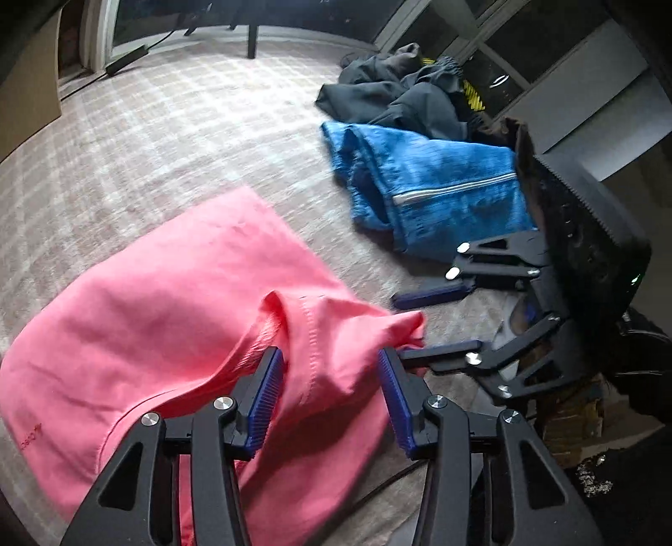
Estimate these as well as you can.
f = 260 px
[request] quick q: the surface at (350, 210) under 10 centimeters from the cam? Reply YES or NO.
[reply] NO
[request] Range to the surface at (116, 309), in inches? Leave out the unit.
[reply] 4.5
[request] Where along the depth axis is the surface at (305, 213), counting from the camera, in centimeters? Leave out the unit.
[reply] 24.3
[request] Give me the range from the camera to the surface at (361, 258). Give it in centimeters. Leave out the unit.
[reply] 24.2
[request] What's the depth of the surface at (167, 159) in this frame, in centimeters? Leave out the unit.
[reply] 20.2
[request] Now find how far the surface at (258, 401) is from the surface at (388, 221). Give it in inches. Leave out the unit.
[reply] 7.8
